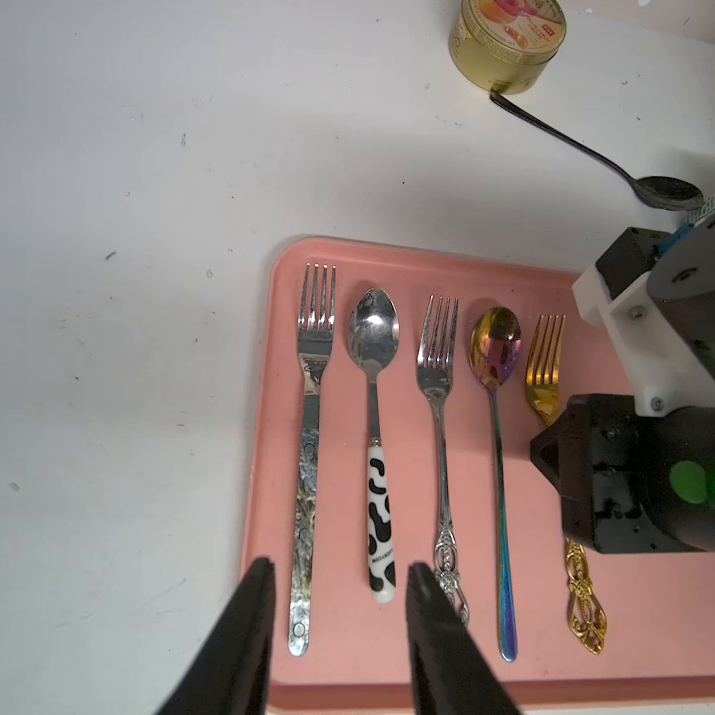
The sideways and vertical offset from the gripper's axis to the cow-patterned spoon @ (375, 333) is 0.021 metres right and 0.026 metres down.
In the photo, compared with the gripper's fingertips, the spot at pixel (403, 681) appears lower.
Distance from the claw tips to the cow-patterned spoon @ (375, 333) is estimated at 0.188 metres.
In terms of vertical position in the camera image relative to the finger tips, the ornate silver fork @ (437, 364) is further up.
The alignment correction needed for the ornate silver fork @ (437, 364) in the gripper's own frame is 0.067 metres right and 0.052 metres down.
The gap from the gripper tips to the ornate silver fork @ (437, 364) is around 0.209 metres.
